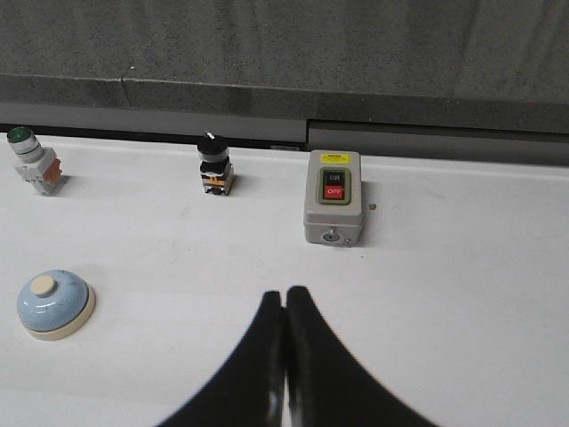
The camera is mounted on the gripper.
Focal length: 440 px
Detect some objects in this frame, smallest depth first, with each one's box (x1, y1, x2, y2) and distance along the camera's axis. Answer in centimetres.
1. gray switch box: [304, 150, 363, 246], 43.2 cm
2. black push button switch: [324, 170, 345, 187], 46.1 cm
3. green push button switch: [7, 126, 32, 143], 47.5 cm

